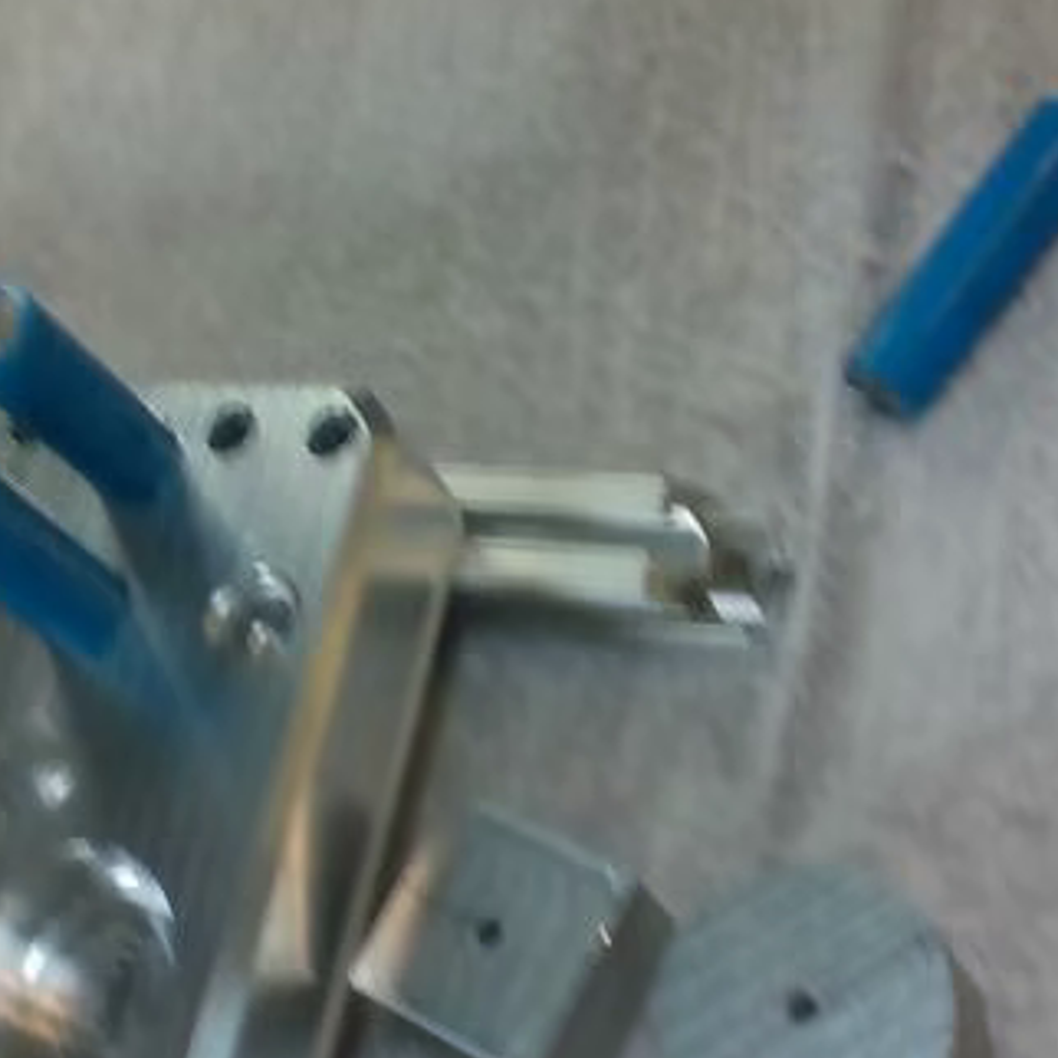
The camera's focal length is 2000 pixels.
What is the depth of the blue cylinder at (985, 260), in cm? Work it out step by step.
True size ≈ 1.8 cm
Opposite edges: (944, 230), (1018, 285)
Size in the image = sqrt((1018 - 944)^2 + (285 - 230)^2) = 92 px
Depth = focal length * true size / size in the image = 2000 * 1.8 / 92 = 39.1 cm
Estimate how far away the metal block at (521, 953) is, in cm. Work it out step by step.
True size ≈ 4.8 cm
Opposite edges: (398, 878), (634, 1022)
Size in the image = sqrt((634 - 398)^2 + (1022 - 878)^2) = 276 px
Depth = focal length * true size / size in the image = 2000 * 4.8 / 276 = 34.8 cm
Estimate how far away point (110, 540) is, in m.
0.374
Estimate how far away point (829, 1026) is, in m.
0.316
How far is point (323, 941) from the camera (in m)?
0.352
